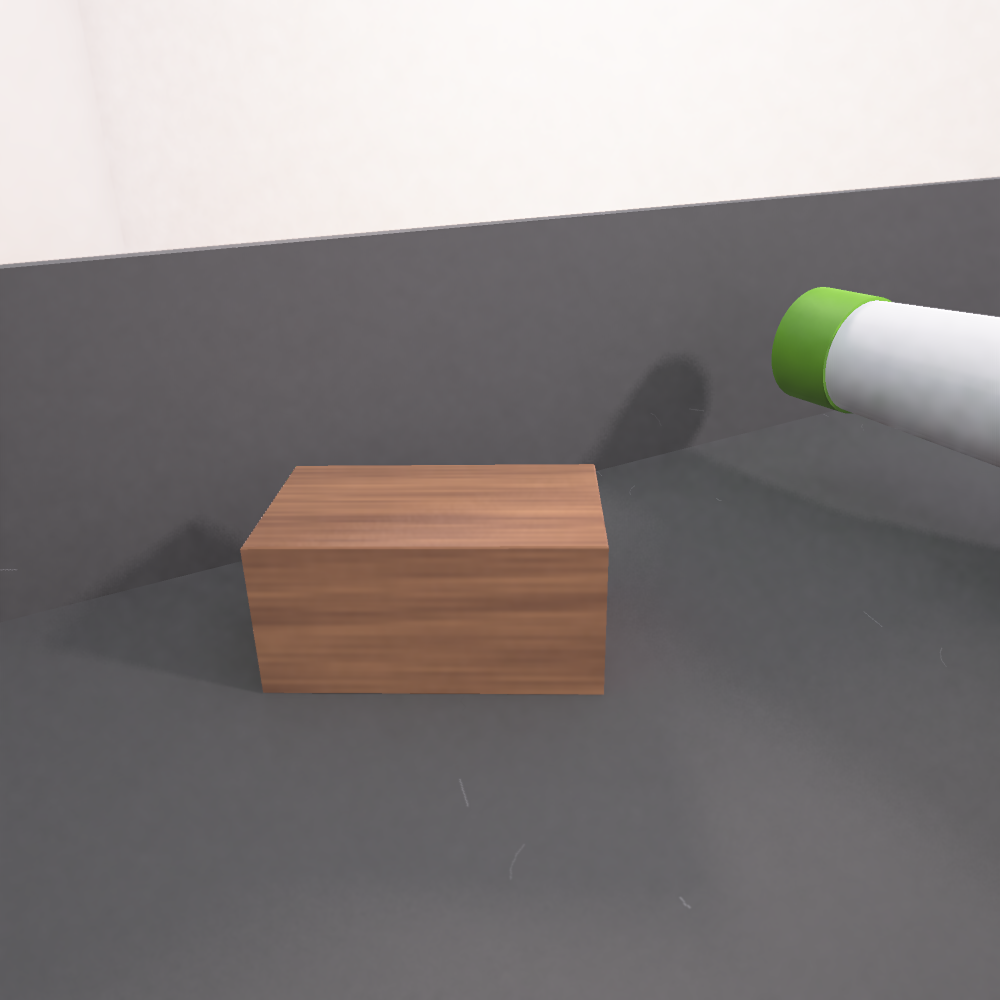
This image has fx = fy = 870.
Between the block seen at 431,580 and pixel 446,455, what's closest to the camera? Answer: The block seen at 431,580.
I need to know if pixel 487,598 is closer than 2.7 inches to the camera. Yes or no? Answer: No.
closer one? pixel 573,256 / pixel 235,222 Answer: Pixel 573,256.
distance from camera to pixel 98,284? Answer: Approx. 6.8 inches.
